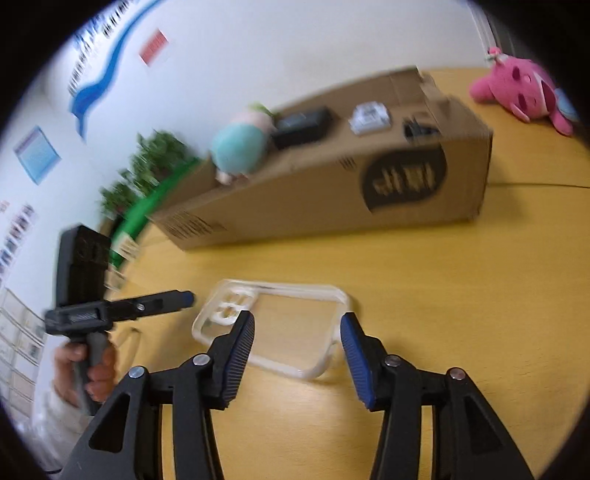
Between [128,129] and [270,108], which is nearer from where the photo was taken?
[270,108]

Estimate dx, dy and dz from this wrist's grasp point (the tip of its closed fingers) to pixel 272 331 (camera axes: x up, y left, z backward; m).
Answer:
(-0.025, 0.021, -0.045)

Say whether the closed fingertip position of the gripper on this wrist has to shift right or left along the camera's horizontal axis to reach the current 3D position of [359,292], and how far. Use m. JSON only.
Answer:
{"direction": "right", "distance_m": 0.044}

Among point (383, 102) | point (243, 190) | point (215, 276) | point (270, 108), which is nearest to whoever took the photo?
point (243, 190)

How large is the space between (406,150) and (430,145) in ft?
0.052

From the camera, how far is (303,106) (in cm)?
41.0

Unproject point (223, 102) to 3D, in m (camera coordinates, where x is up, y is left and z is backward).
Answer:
(0.764, 0.371, -0.899)

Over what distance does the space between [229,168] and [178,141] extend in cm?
110.3

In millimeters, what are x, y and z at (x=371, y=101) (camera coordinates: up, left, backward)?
(304, -146, -354)

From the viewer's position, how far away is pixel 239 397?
14.6 centimetres

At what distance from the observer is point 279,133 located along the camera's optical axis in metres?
0.377

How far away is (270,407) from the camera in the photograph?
0.131m

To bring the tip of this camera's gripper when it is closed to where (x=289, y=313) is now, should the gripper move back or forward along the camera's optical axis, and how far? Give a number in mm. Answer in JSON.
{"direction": "forward", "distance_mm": 47}

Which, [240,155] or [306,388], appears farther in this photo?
[240,155]

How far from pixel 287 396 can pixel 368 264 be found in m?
0.115

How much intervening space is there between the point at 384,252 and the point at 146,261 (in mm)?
505

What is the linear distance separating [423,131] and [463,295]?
0.213m

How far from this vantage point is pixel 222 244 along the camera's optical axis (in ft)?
0.982

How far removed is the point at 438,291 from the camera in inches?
5.04

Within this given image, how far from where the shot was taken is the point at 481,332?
0.096 meters

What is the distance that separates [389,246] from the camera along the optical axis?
170mm

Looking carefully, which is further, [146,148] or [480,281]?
[146,148]

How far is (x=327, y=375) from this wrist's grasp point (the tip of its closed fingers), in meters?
0.045

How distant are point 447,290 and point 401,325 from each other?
4.0cm

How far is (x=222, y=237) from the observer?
0.265 metres

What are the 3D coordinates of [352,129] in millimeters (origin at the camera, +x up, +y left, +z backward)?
(208, -92, -326)

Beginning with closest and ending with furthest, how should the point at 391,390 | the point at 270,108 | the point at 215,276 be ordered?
the point at 391,390 → the point at 215,276 → the point at 270,108
